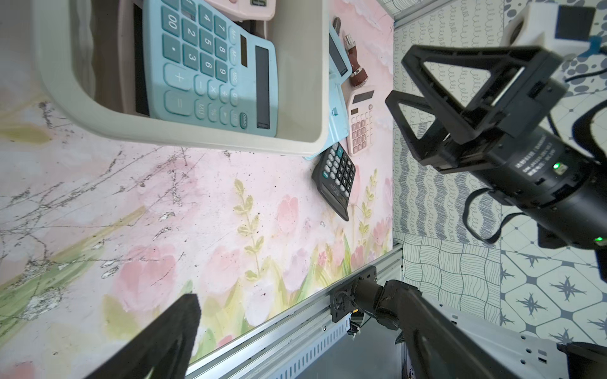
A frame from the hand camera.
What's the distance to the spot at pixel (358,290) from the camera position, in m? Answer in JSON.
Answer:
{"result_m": 0.510}
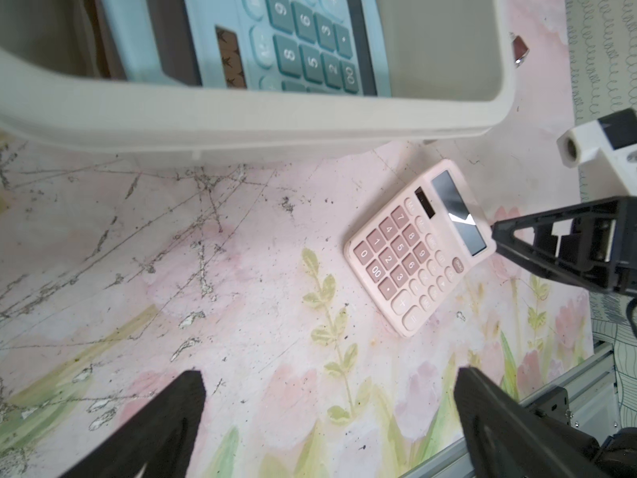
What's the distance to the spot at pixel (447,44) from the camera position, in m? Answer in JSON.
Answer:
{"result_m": 0.158}
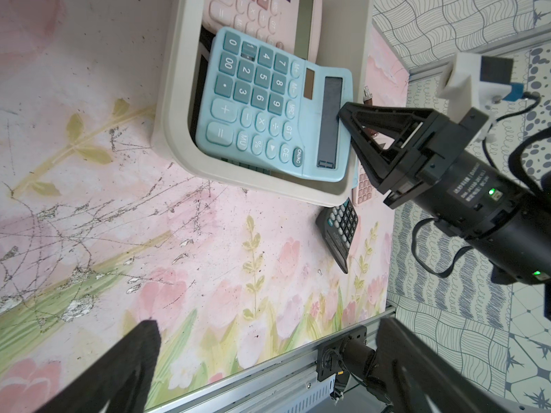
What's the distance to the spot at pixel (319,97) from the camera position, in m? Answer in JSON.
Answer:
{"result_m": 0.256}
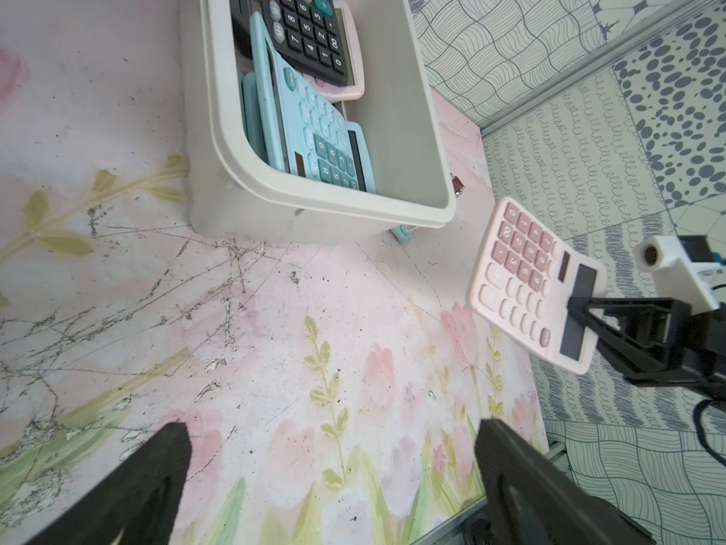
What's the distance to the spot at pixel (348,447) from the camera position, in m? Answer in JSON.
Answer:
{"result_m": 0.319}
